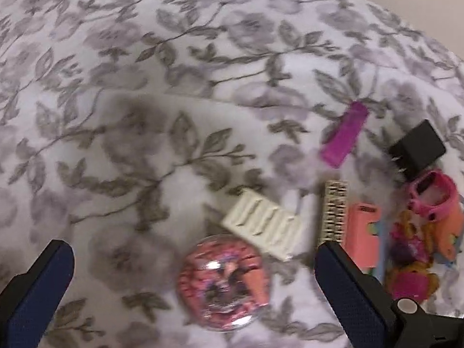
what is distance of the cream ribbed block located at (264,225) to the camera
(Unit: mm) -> ~189 mm
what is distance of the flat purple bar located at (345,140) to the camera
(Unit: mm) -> ~252 mm
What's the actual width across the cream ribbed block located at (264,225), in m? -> ~0.032 m
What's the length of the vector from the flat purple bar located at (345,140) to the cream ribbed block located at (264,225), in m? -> ~0.129 m
